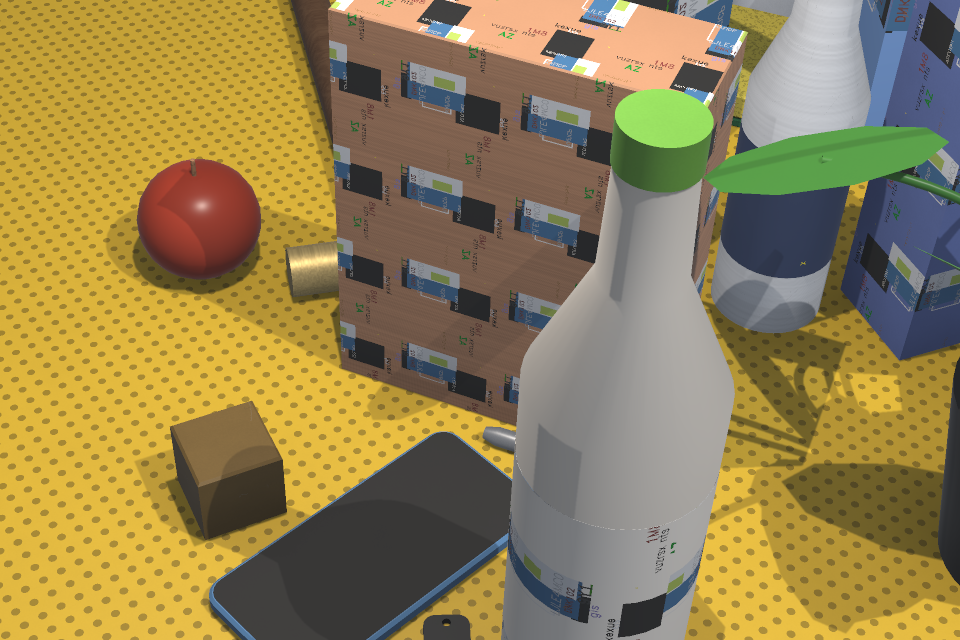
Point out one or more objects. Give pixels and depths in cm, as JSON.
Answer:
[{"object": "cube", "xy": [229, 469], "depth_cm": 71.1}, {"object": "bottle", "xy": [623, 407], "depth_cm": 52.2}]

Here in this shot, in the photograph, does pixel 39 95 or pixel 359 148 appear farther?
pixel 39 95

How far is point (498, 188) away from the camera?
692 mm

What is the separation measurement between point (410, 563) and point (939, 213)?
1.009ft

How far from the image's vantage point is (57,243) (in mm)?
880

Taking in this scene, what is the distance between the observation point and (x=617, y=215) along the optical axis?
1.615 ft

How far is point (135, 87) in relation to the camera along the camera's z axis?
0.99 metres

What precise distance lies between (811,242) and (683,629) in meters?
0.26

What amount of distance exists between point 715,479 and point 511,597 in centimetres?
10.6

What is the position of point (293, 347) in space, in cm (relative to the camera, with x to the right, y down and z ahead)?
(-9.8, 1.4, 82.6)

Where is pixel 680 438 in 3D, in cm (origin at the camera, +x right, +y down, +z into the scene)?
(6.8, 4.0, 53.0)

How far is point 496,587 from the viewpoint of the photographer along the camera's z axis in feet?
2.36

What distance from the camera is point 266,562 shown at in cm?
71.4

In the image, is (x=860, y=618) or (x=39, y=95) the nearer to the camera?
(x=860, y=618)

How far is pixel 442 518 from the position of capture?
0.74 m

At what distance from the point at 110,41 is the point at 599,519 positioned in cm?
60.5

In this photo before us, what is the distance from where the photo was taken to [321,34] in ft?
3.26

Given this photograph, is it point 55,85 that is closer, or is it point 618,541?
point 618,541
